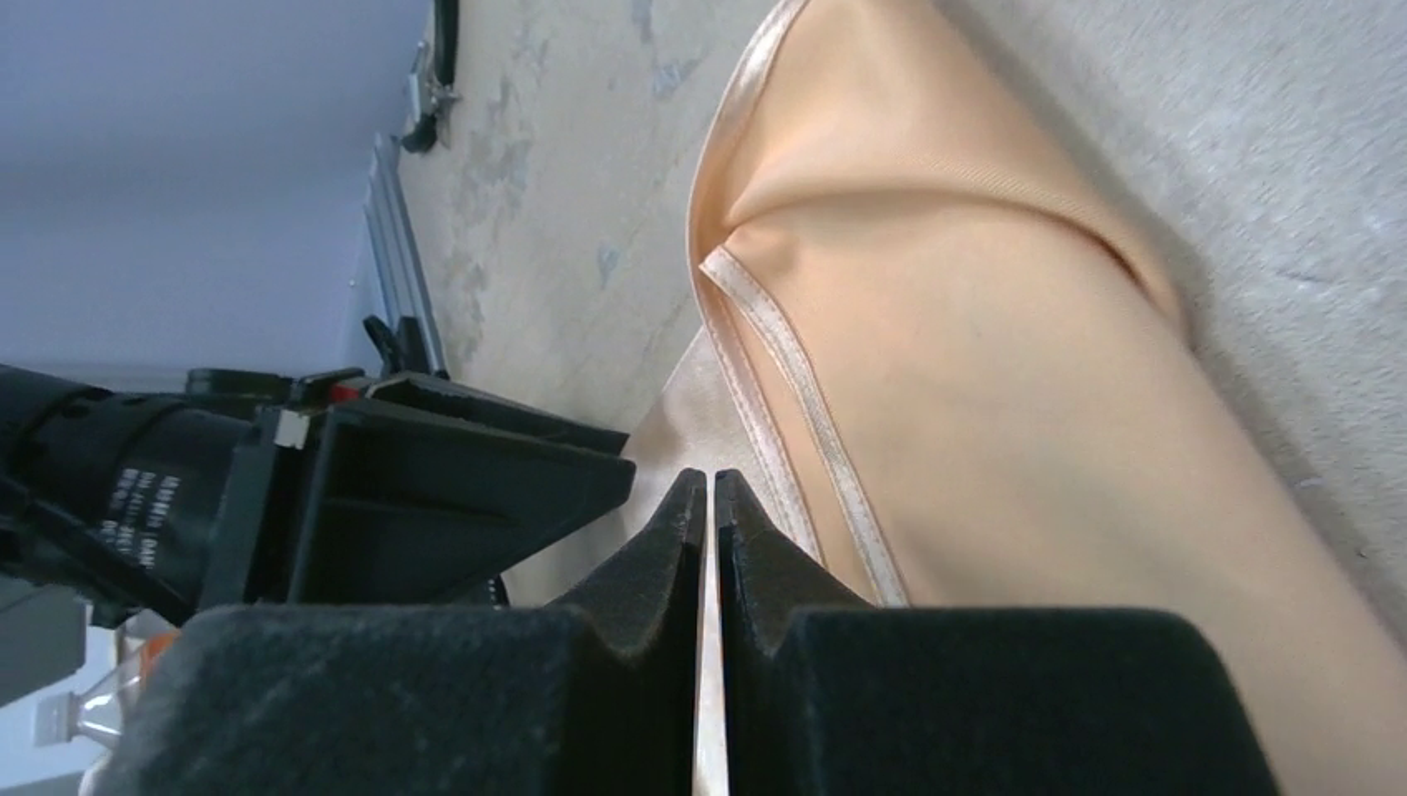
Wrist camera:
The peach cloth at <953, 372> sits one hundred forty-nine millimetres from the camera.
